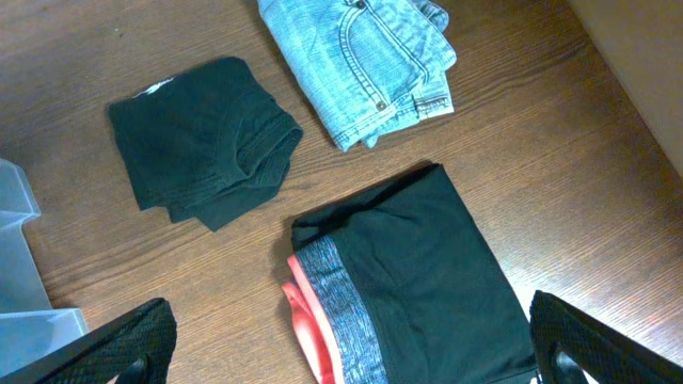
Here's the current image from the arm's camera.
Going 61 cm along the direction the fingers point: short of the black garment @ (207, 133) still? no
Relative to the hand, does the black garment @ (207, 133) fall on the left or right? left
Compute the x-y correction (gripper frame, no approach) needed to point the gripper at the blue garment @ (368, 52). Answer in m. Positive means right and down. (+0.029, -0.053)
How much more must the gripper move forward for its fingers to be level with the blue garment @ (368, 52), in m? 0.306
